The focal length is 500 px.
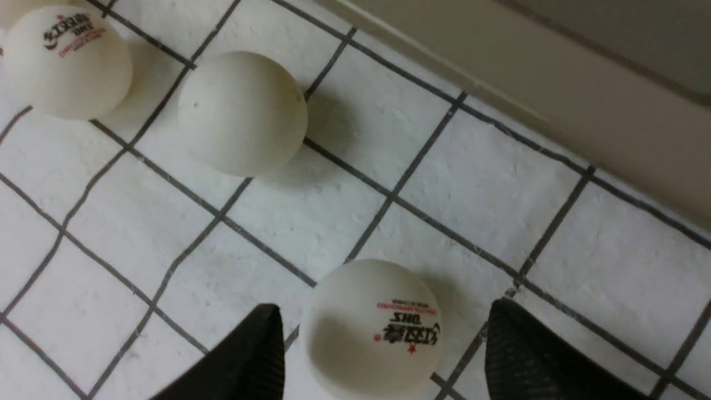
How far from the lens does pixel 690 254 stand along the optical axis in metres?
0.15

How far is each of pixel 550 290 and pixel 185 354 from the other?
0.410 feet

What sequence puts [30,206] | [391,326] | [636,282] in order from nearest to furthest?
[391,326] → [636,282] → [30,206]

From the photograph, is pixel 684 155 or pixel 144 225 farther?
pixel 144 225

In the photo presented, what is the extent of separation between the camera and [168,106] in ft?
0.67

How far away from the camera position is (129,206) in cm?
19.6

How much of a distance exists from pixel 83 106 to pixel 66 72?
0.01m

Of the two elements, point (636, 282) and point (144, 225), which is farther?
point (144, 225)

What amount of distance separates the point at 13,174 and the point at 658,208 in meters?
0.24

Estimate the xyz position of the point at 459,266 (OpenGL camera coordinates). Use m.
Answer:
(0.030, -0.019, -0.164)

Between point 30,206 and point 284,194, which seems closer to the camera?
point 284,194

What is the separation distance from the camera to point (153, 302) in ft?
0.61

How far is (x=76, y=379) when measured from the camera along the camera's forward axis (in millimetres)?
184

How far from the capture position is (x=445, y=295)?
163 mm

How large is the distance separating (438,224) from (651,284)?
0.07 metres

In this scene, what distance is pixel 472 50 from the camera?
0.18 metres

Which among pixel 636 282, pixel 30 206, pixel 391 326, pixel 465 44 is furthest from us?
pixel 30 206

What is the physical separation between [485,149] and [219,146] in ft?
0.29

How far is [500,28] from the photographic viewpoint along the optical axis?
17.8cm

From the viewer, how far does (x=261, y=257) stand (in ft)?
0.59

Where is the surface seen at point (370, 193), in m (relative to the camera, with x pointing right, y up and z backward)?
(0.001, 0.005, -0.177)

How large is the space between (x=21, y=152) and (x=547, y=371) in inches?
8.82

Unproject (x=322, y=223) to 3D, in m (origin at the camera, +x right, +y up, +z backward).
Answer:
(-0.016, -0.005, -0.178)
